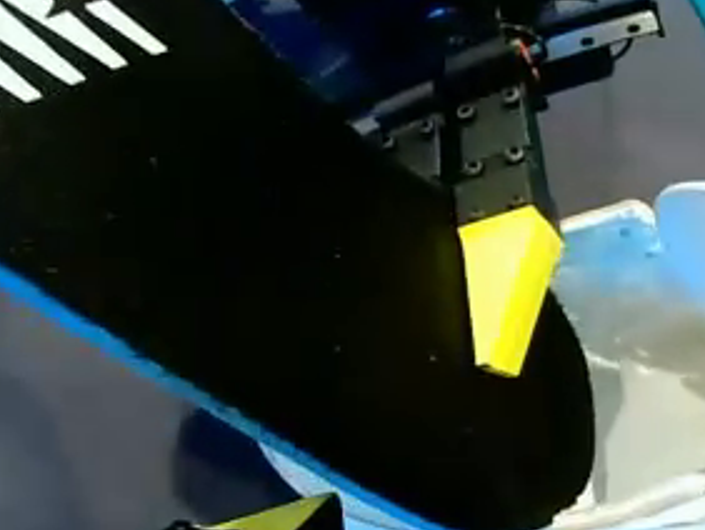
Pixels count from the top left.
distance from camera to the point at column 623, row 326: 17 centimeters
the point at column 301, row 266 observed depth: 9 centimeters
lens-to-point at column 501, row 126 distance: 14 centimeters
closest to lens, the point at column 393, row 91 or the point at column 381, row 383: The point at column 381, row 383
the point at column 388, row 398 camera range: 10 centimeters
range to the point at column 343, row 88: 18 centimeters
